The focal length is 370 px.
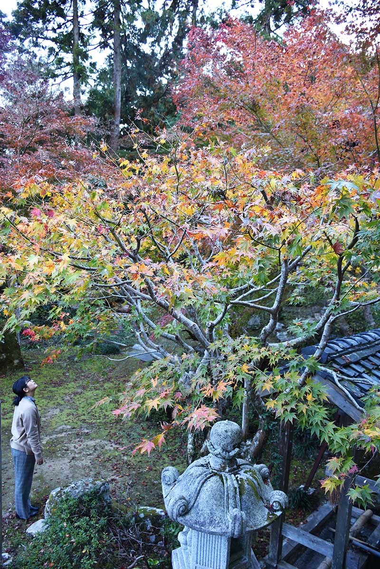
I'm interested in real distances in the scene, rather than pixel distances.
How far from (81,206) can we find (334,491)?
4010 millimetres

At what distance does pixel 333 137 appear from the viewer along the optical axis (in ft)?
23.4

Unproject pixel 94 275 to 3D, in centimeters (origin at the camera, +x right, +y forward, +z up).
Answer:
(-96, 375, 9)

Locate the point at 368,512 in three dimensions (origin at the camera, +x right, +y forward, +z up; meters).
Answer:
(2.61, 5.49, -3.35)

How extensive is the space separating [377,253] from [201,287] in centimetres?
202

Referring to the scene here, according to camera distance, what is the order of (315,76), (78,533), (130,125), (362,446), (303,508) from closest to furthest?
1. (362,446)
2. (78,533)
3. (303,508)
4. (315,76)
5. (130,125)

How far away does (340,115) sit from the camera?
7.22 m

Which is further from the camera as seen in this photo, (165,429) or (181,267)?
(181,267)

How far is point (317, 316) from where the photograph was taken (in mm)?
9781

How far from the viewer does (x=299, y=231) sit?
11.2ft

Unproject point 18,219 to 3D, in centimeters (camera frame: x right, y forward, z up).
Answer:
(-205, 449, 79)

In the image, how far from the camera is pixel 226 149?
5.69 meters

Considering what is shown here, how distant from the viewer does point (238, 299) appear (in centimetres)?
425

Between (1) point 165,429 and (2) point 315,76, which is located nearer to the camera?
(1) point 165,429

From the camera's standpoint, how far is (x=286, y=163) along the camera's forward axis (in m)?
7.67

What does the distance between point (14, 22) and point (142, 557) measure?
62.5ft

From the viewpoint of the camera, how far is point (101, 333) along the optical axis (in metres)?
6.30

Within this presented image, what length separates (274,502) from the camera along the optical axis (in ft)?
7.42

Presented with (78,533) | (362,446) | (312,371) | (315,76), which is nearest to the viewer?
(362,446)

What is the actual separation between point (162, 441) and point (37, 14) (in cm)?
1824

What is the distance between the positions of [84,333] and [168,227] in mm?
1970

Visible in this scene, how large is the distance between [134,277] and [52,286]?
1033 mm

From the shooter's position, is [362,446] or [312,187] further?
[312,187]
